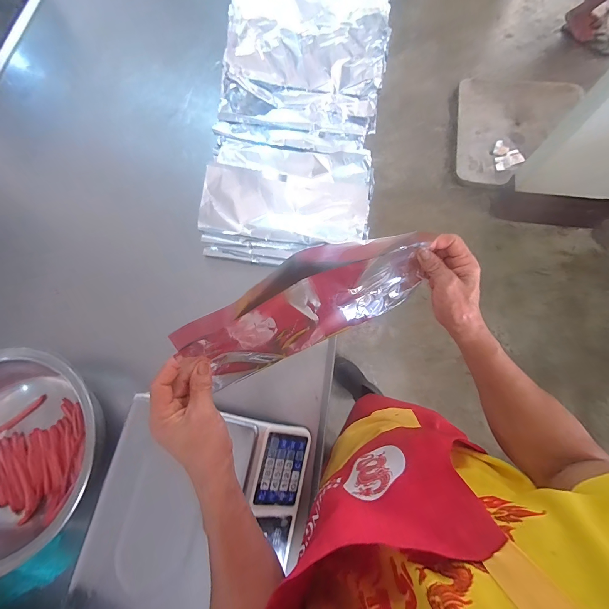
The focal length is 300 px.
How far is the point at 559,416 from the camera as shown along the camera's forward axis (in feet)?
1.20

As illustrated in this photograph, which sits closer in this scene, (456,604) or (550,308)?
(456,604)

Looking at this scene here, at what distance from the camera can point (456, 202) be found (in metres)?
1.64

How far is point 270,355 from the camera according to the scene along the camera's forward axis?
43.6 cm

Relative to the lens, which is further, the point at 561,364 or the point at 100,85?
the point at 561,364

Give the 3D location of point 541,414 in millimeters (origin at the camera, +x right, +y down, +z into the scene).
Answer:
(289, 135, 372)

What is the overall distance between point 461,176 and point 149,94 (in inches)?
59.55

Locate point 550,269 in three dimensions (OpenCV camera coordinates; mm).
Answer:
(1222, -175, 1512)

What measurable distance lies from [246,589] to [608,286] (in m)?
2.01

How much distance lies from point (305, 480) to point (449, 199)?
1.60m

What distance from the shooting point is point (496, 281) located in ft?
4.94

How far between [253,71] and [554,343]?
5.430 ft

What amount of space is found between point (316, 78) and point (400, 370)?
1210mm

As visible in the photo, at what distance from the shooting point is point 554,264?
1517 mm

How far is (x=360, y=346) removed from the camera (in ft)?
4.69

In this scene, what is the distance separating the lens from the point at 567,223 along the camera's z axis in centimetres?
158.4

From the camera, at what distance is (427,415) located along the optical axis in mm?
589

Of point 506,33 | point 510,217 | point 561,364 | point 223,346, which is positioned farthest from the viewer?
point 506,33

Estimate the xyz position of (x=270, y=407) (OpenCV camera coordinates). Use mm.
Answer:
(-90, 268, 790)

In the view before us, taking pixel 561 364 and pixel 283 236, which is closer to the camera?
pixel 283 236

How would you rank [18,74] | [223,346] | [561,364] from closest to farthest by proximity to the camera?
[223,346] < [18,74] < [561,364]

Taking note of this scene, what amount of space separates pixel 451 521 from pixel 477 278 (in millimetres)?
281

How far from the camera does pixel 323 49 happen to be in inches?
26.60
